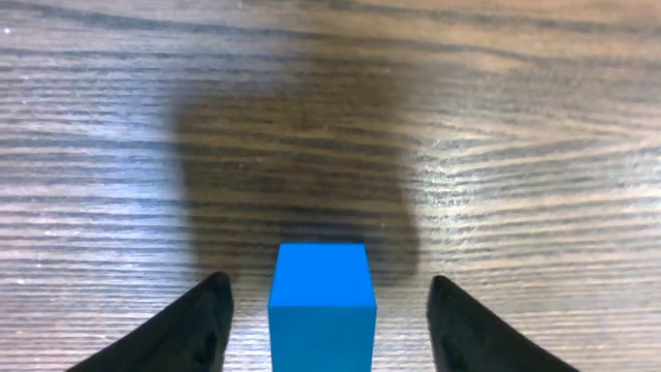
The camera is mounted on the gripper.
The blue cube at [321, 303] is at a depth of 8 centimeters.
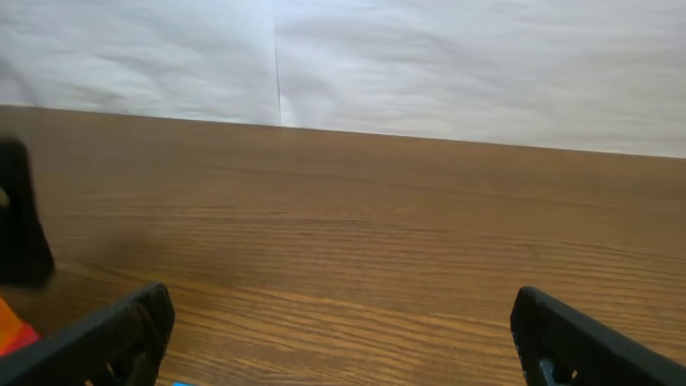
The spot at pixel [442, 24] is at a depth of 53 centimeters.
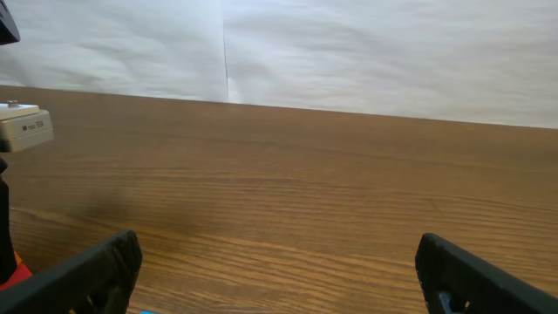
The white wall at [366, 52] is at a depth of 56 centimeters.
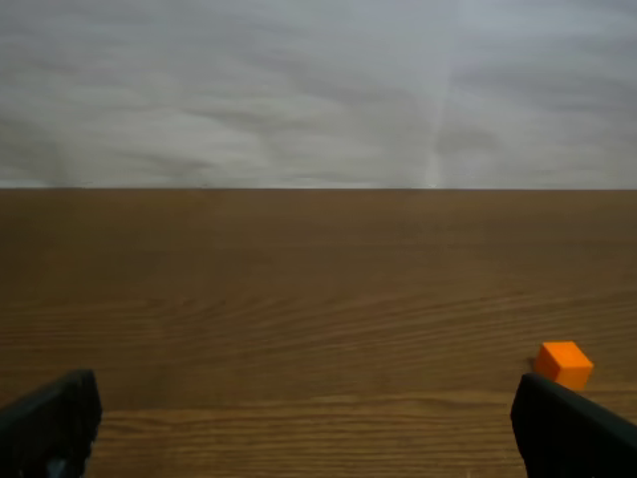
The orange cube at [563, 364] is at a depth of 32 centimeters.
